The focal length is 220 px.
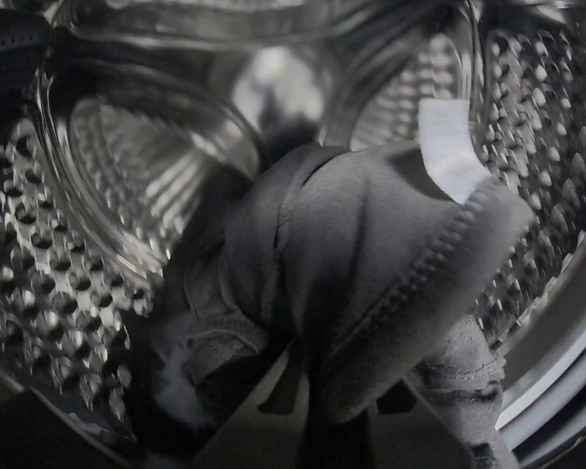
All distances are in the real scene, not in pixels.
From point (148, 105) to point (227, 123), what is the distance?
0.245 feet

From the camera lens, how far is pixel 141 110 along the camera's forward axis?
0.159m

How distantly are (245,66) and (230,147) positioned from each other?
2.62 inches

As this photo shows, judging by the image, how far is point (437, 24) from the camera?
13.7cm

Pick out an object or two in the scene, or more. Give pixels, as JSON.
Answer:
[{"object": "garment", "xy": [364, 247]}, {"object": "drum", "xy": [24, 255]}]

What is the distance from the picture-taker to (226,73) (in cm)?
14.5

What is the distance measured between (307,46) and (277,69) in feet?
0.102

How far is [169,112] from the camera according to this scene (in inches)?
6.32

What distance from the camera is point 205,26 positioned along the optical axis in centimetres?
12.3

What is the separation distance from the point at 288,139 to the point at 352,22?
4.63 inches

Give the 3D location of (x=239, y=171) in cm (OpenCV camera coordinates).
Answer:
(-4.8, -5.4, 18.9)

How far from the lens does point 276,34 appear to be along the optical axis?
13.0cm

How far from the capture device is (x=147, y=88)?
14.7cm

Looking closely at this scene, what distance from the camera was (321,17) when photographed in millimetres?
125

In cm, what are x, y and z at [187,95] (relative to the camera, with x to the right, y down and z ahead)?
(-8.9, -10.9, 15.2)
